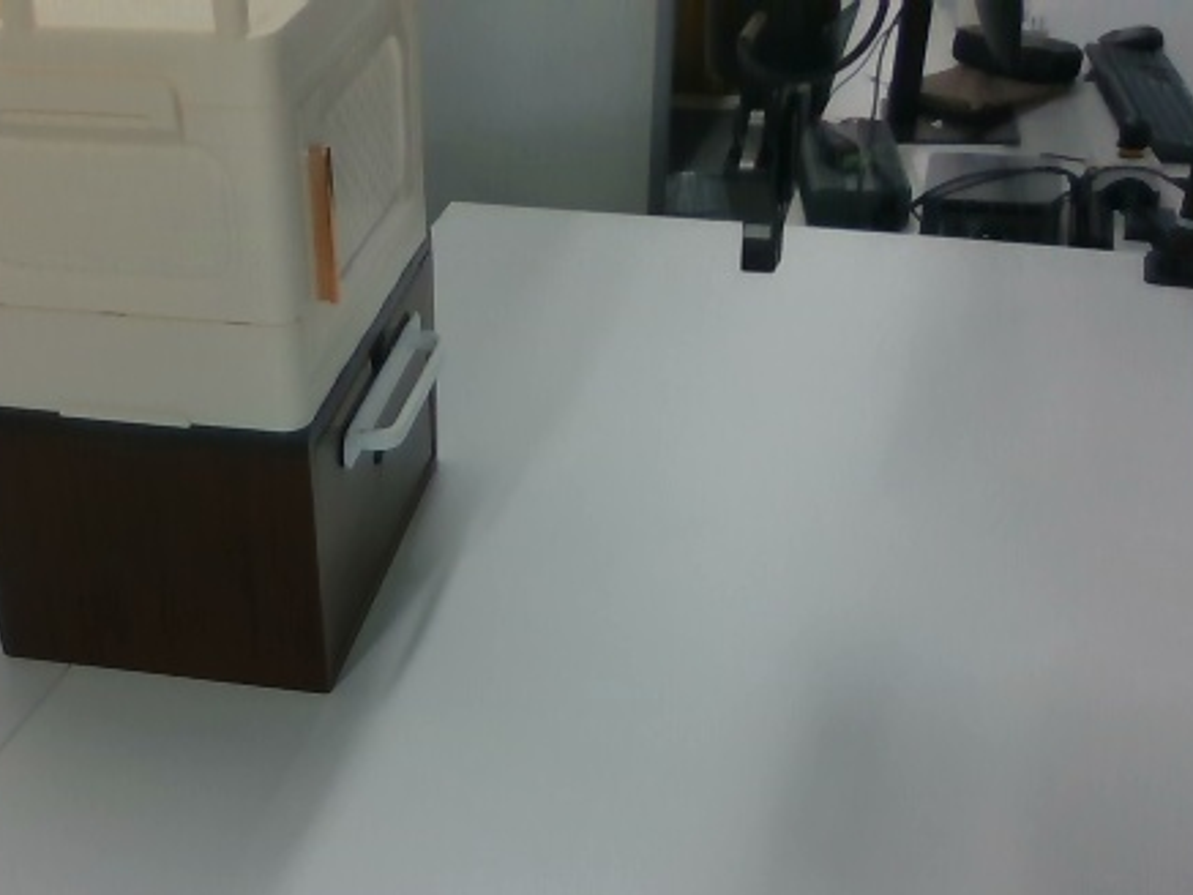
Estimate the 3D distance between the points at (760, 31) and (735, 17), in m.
0.016
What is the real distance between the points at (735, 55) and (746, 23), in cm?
2.1
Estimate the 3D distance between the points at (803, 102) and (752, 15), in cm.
8.3
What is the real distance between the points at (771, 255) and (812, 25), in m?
0.150
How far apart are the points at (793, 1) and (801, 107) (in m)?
0.070
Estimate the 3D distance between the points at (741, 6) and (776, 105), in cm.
5.9
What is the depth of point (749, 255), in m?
1.035
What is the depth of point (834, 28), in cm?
93.7
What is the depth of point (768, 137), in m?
0.961
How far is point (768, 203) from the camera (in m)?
0.977
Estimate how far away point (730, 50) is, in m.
0.947
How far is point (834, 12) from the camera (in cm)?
92.9
